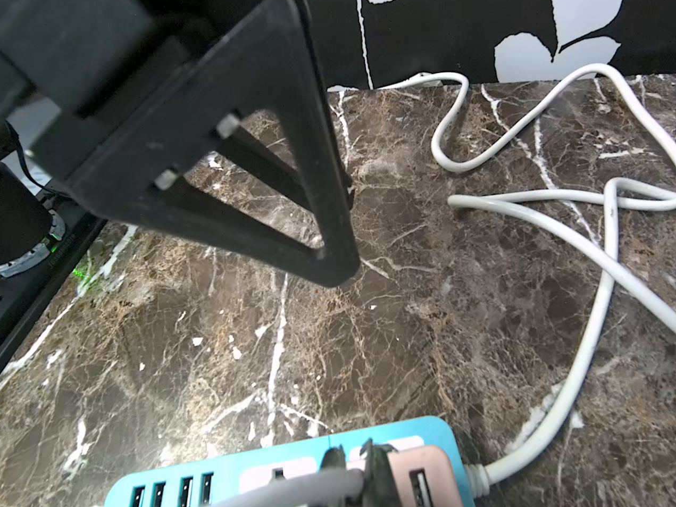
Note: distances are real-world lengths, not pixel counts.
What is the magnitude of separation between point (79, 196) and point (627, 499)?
0.783ft

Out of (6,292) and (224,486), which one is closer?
(224,486)

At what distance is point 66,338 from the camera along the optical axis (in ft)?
0.83

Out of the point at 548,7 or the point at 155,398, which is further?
the point at 548,7

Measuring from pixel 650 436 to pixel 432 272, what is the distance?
140 mm

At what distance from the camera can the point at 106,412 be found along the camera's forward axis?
0.22 metres

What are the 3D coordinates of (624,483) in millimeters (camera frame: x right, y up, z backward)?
(136, -102, -163)

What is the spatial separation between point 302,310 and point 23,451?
0.17 m

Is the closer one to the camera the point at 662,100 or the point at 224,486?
the point at 224,486

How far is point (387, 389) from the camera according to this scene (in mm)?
204

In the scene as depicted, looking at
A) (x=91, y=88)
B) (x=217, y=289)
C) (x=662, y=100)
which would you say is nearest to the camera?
(x=91, y=88)

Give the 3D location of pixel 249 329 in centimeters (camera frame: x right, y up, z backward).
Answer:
(-5.8, -4.7, -23.9)

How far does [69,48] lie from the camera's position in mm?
65

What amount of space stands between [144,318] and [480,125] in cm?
33.4

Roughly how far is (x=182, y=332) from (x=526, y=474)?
0.22 m

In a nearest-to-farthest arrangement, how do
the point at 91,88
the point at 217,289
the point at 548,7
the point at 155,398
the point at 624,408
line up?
1. the point at 91,88
2. the point at 624,408
3. the point at 155,398
4. the point at 217,289
5. the point at 548,7

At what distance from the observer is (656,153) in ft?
0.98

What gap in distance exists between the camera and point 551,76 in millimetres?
441

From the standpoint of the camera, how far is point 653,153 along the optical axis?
0.982 ft

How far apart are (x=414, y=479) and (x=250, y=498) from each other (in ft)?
0.22

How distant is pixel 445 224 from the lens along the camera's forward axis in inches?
10.90

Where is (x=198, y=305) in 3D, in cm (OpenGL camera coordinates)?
(-9.9, -3.5, -25.7)

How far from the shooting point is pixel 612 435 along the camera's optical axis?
0.18 m
